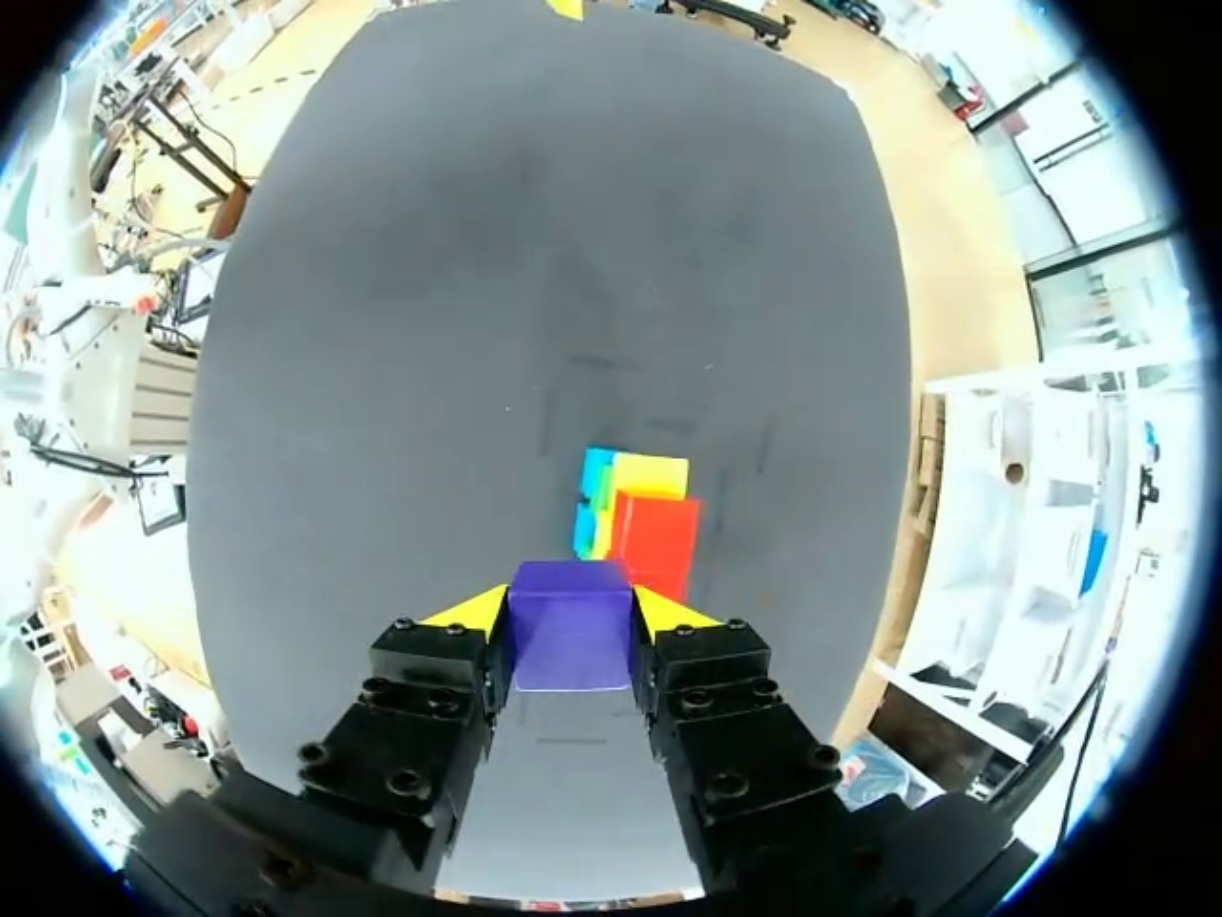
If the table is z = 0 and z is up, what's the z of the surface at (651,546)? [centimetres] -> 11.1 centimetres
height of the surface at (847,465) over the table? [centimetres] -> 0.0 centimetres
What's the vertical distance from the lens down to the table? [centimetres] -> 26.5 centimetres
